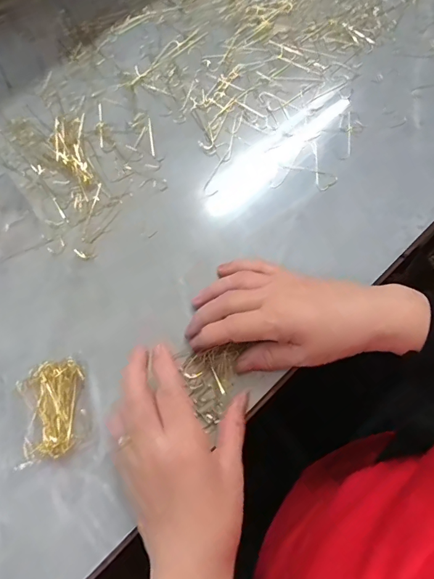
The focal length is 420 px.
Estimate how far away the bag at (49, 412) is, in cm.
32.9
